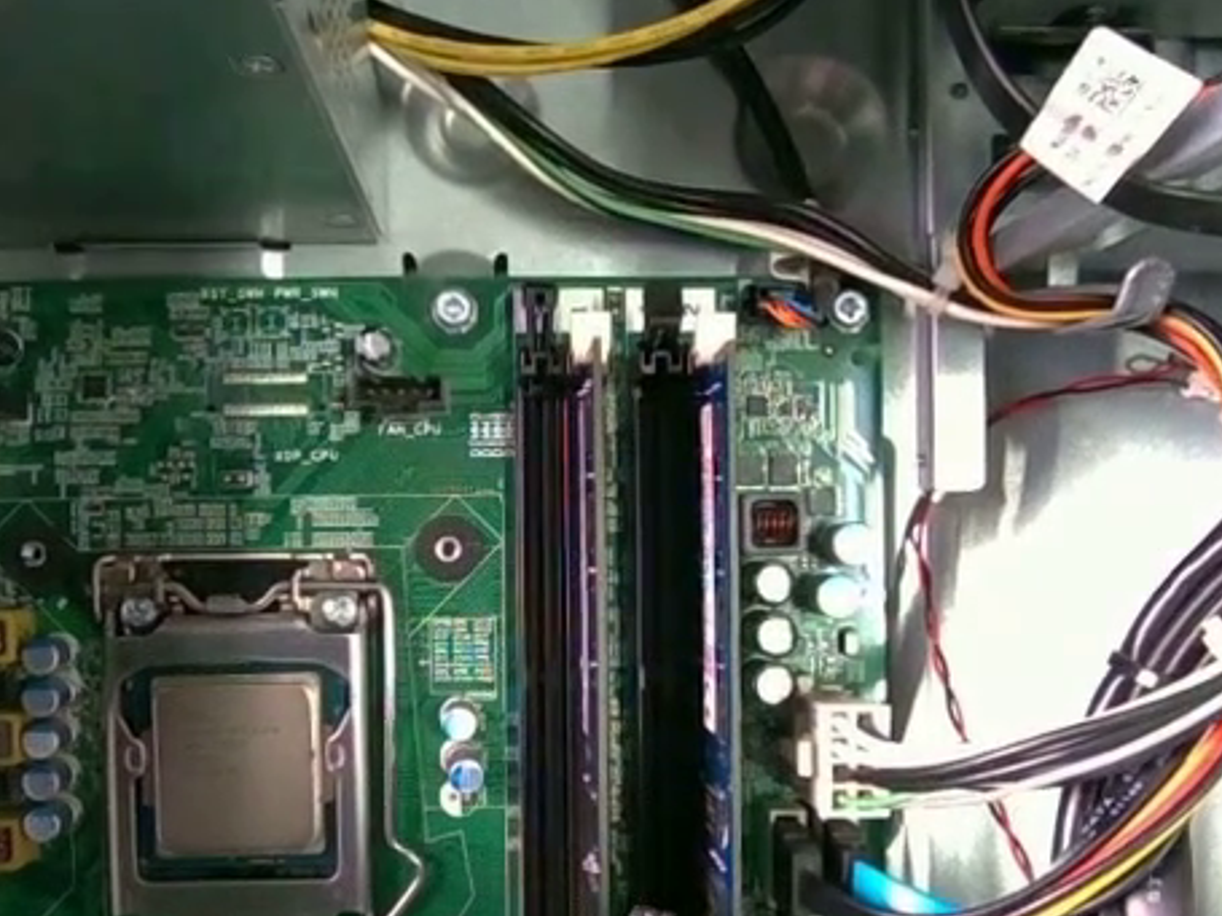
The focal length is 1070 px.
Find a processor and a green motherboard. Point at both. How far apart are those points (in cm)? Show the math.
Processor: at (235, 764), depth ≈ 18.8 cm
Green motherboard: at (229, 388), depth ≈ 19.3 cm
Offset across the image ≈ 6.7 cm
Depth offset = 19.3 − 18.8 = 0.5 cm
Straight-line distance = √(offset across the image² + depth offset²) = √(6.7² + 0.5²) = 6.7 cm
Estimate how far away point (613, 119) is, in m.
0.205
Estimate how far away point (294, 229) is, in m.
0.192
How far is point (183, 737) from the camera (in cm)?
18.7
